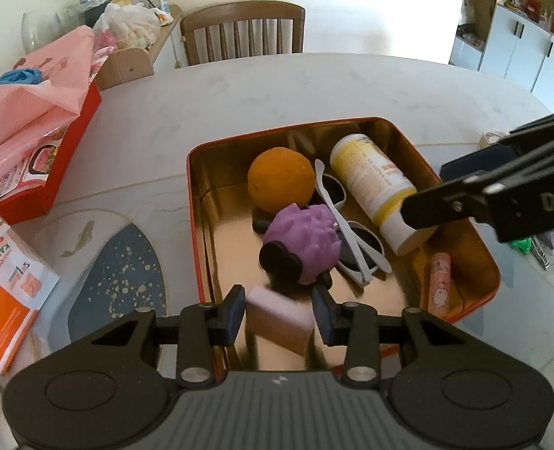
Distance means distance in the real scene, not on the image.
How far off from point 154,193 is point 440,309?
27.7 centimetres

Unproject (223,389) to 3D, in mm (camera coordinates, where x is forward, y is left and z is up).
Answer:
(54, 12, -36)

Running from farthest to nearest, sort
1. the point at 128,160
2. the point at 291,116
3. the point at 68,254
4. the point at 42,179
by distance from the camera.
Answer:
1. the point at 291,116
2. the point at 128,160
3. the point at 68,254
4. the point at 42,179

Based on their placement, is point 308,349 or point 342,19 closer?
point 308,349

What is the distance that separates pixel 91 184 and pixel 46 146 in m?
0.114

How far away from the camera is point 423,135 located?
32.2 cm

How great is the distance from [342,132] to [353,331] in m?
0.197

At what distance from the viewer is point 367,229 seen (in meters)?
0.211

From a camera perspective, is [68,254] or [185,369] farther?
[68,254]

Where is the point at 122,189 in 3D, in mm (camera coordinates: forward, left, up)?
(277, 170, 39)

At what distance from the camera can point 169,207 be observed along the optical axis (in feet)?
0.850

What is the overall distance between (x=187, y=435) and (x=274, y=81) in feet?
1.472

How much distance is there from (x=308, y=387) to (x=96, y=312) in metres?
0.215

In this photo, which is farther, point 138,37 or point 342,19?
point 342,19

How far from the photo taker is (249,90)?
386 mm

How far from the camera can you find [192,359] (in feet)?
0.213

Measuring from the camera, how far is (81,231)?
244 mm

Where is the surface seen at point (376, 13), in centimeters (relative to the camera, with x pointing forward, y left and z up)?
(90.2, -42.7, 90.8)

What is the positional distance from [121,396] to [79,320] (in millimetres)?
201

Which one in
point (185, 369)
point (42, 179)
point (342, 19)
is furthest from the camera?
point (342, 19)

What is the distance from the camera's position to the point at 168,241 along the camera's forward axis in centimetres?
23.6

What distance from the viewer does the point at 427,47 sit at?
41.44 inches

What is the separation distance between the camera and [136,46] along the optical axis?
467 millimetres
